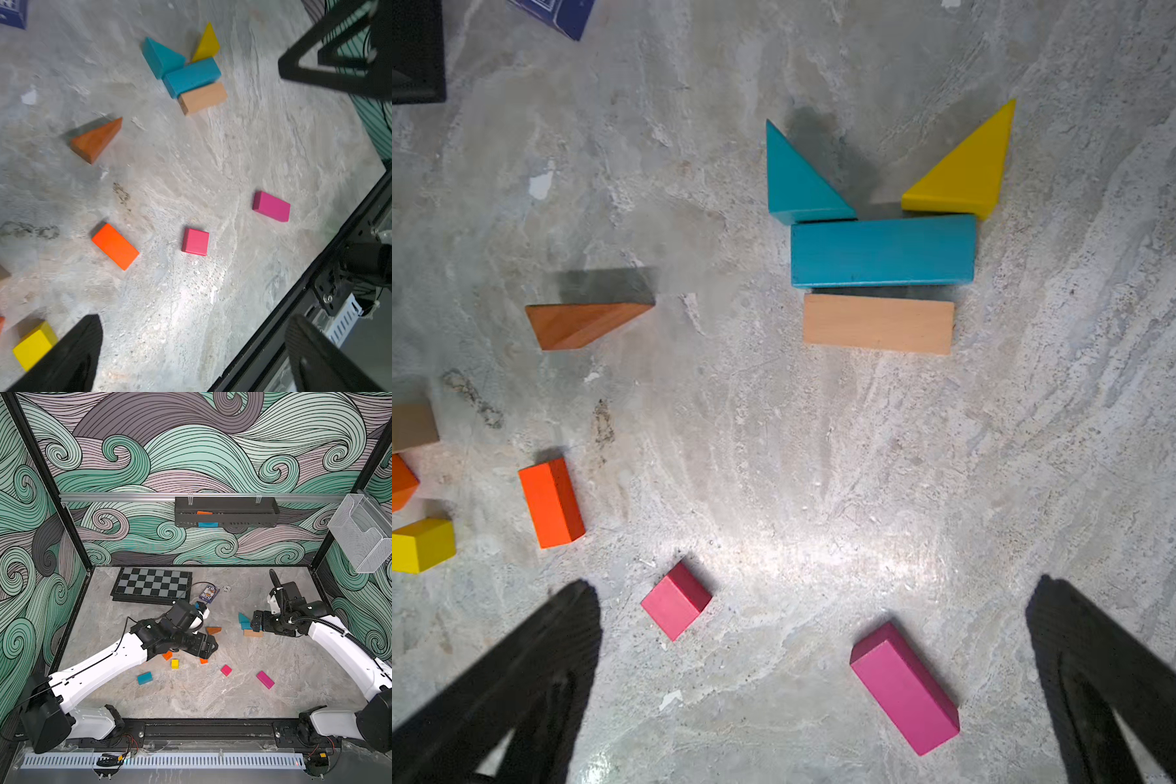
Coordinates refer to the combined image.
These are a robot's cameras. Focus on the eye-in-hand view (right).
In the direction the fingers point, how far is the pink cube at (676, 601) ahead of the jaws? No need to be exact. 12 cm from the fingertips.
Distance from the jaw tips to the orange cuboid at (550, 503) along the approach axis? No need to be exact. Around 15 cm forward.
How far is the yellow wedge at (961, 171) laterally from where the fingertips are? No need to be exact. About 7 cm to the right, I think.
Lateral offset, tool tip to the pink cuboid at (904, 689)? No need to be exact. Looks like 5 cm to the right.
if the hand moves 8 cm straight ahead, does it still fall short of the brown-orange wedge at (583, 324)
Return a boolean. True
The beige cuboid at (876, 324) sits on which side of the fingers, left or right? From what I can see, right.
